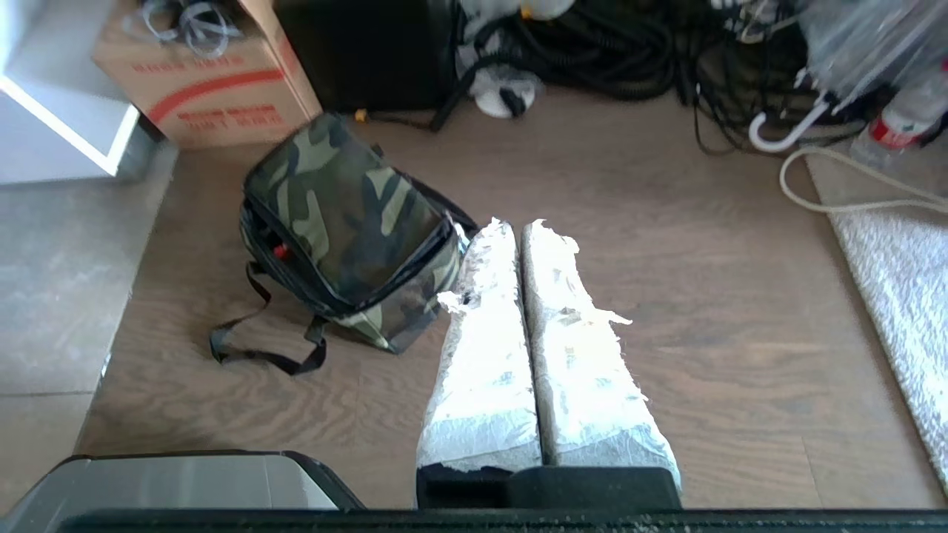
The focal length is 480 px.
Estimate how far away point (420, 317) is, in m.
0.709
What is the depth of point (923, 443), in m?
0.627
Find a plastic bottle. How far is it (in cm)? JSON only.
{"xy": [916, 108], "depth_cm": 68.6}
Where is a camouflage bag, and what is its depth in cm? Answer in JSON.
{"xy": [353, 234], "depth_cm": 64.7}
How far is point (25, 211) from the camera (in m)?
0.958
